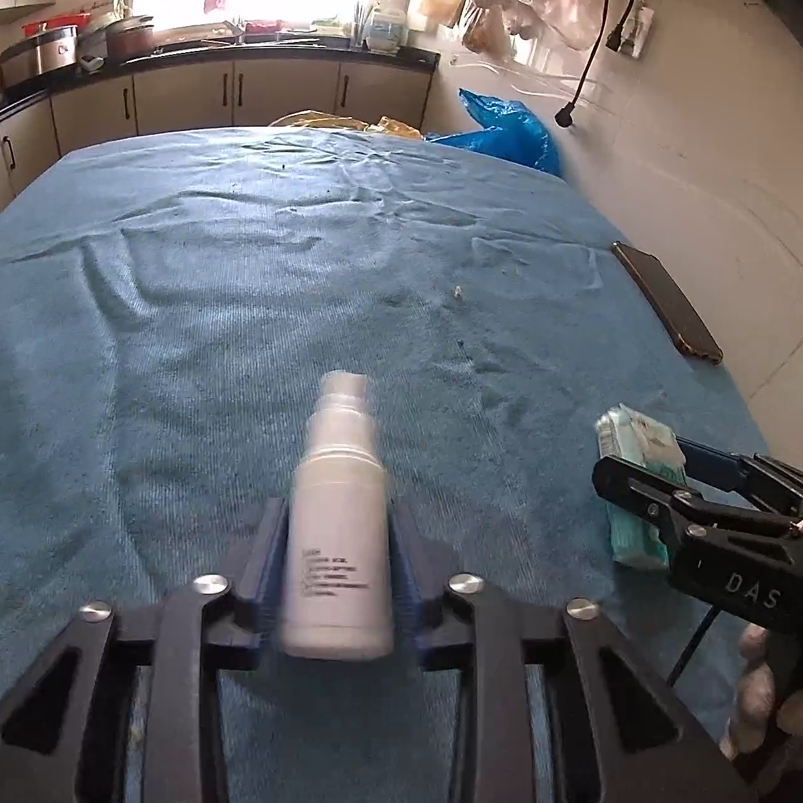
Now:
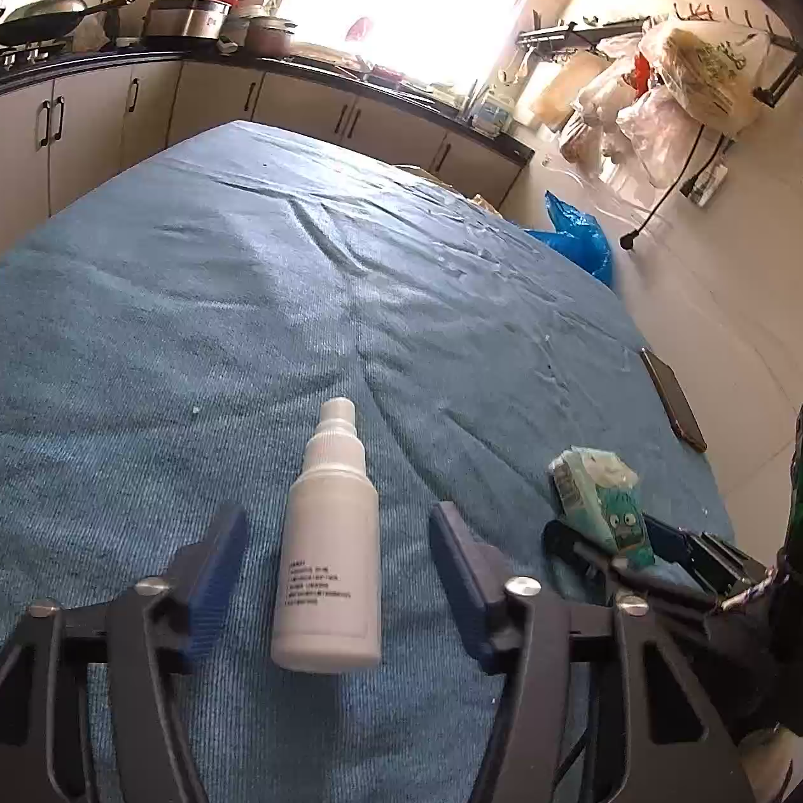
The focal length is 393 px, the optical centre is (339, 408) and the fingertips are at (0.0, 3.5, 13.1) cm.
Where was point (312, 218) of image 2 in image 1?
[98, 262]
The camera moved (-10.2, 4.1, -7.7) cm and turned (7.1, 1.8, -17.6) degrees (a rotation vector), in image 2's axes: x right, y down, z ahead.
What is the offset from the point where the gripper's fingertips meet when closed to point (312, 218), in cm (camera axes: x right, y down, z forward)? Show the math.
Match in image 1: (98, 262)
Lens distortion: too large to triangulate
Depth by eye: about 28.0 cm
Right of the camera: about -2.1 cm
Down from the camera: about -14.8 cm
From the fingertips = (right, down, depth) - fingertips = (-2.1, -14.8, 28.0) - (0.0, 3.5, 13.1) = (-2.1, -18.3, 14.9) cm
Is that point where the fingertips would close? no
